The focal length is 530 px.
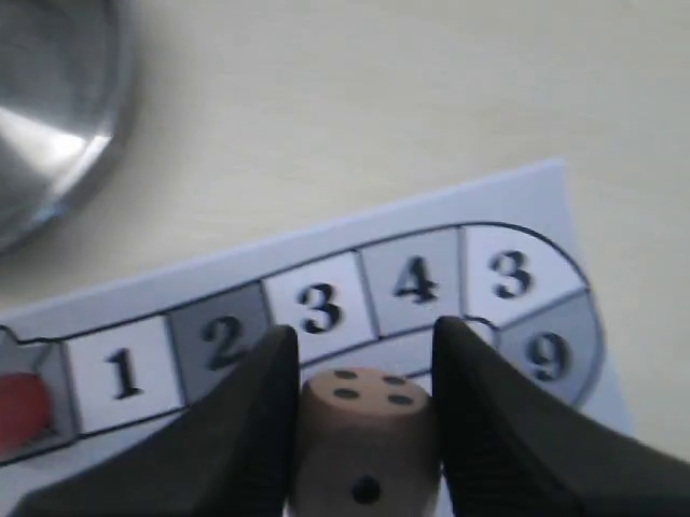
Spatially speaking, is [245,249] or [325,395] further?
[245,249]

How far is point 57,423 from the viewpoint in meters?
0.243

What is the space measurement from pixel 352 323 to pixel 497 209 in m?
0.088

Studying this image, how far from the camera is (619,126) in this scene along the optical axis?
0.259 meters

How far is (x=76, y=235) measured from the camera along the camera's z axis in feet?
0.832

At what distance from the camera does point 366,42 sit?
264mm

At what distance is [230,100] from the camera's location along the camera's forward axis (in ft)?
0.858

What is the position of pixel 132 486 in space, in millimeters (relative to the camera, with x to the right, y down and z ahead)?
(-23, 26, 57)

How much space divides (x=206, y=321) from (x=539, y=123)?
0.185 m

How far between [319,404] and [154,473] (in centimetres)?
4.3

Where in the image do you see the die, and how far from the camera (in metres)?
[364,441], 0.094 metres

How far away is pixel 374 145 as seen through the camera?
25.8 cm

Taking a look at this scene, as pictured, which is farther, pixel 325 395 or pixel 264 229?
pixel 264 229

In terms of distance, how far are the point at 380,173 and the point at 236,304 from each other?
9.2cm

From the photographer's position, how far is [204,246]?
0.253 m

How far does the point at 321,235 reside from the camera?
25.3cm

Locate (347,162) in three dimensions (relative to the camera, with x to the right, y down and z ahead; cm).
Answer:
(0.2, -3.7, 25.7)
